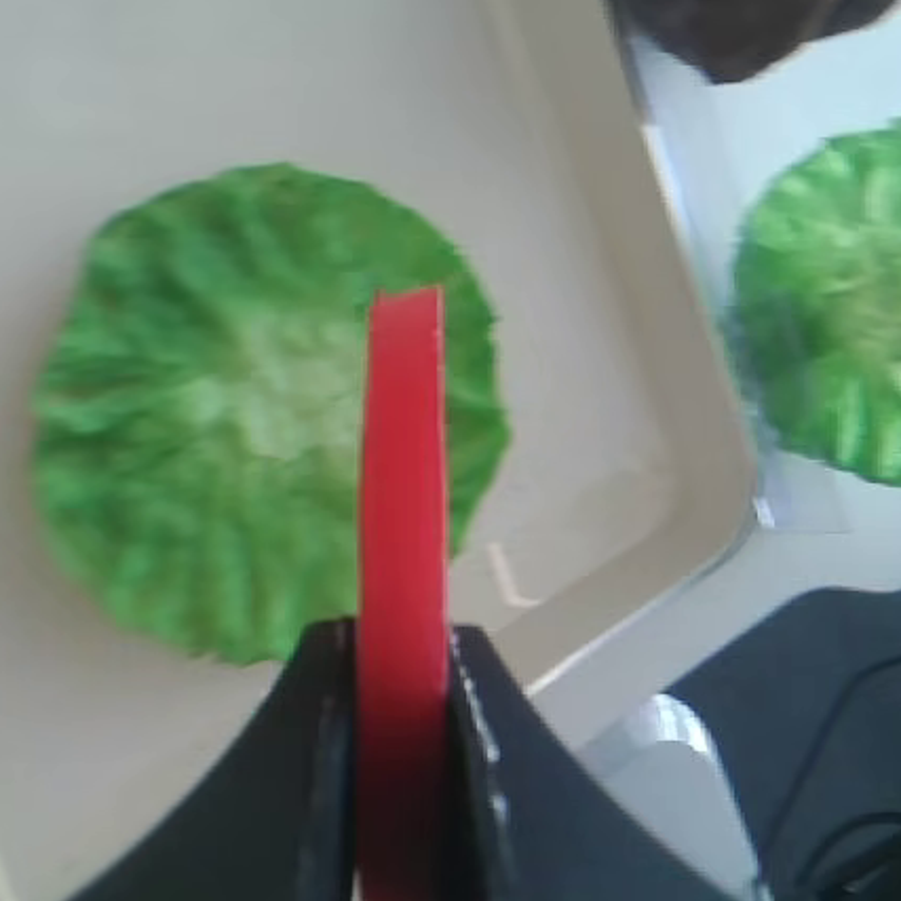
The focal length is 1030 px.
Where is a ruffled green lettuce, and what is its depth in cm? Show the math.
Location: (201, 389)
Endpoints: (183, 649), (358, 183)
Span in the image = sqrt((358 - 183)^2 + (649 - 183)^2) = 498 px
Physical span ≈ 11.9 cm
Distance from the camera = focal length * physical span / span in the image = 1030 * 11.9 / 498 = 24.6 cm
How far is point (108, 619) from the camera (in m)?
0.247
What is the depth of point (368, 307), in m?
0.256
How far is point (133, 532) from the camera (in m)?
0.230
